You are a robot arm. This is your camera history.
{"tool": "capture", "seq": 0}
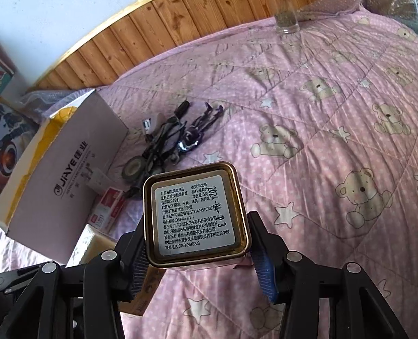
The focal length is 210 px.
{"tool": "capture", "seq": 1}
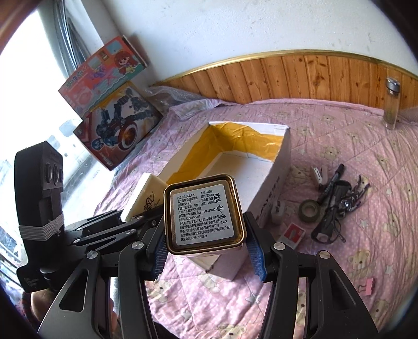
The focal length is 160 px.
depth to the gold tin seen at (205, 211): 0.091 m.
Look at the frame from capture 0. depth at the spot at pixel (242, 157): 0.264 m.
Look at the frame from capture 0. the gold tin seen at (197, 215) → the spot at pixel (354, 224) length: 0.163 m.
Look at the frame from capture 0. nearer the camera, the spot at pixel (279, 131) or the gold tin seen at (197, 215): The gold tin seen at (197, 215).
